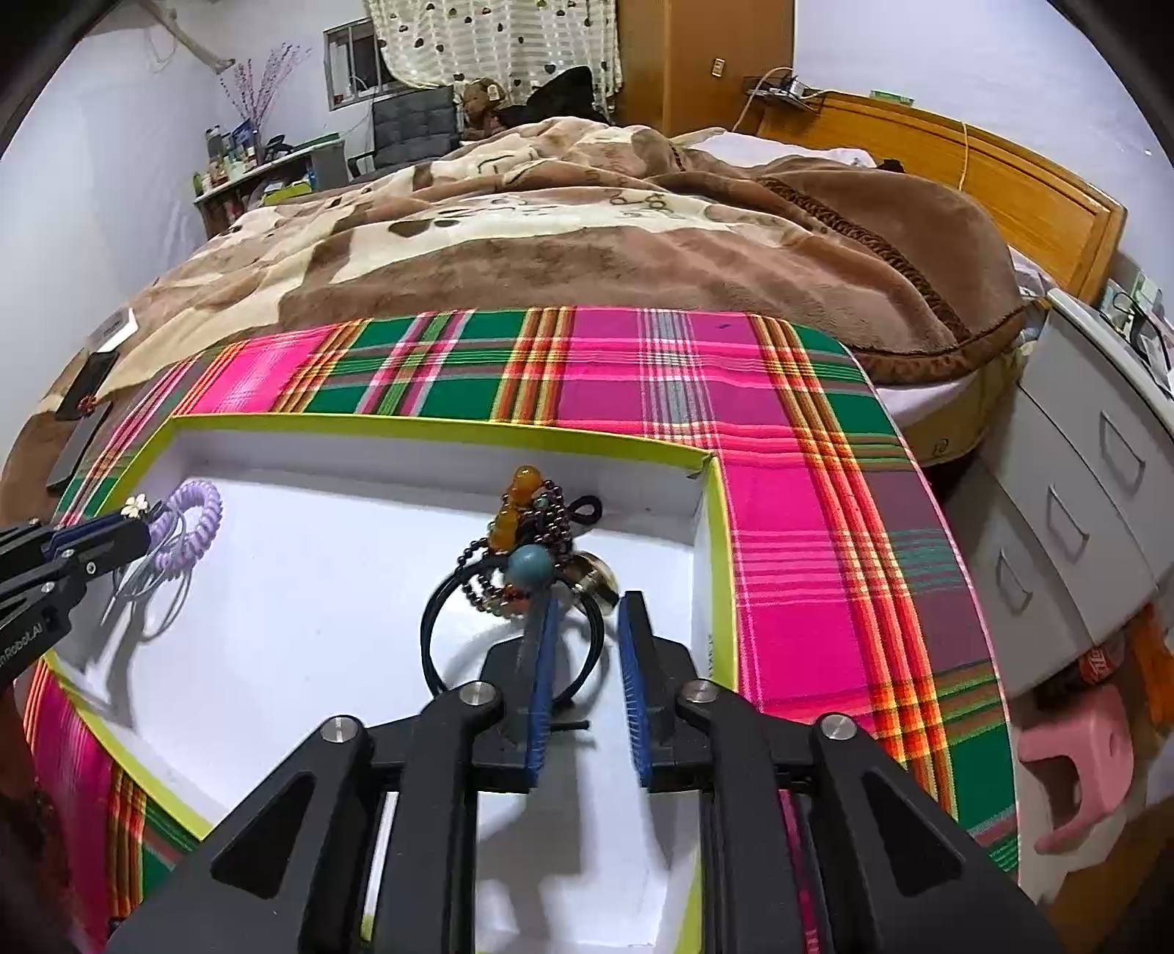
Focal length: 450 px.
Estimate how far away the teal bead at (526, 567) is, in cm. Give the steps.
Actual size ≈ 1.3 cm
Endpoints: (506, 567), (554, 567)
Size in the image = 554 - 506 = 48 px
Distance from the camera = focal length * actual size / size in the image = 450 * 1.3 / 48 = 12.2 cm
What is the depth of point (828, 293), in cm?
42.4
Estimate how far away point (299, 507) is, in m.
0.168
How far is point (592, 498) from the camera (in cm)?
15.9
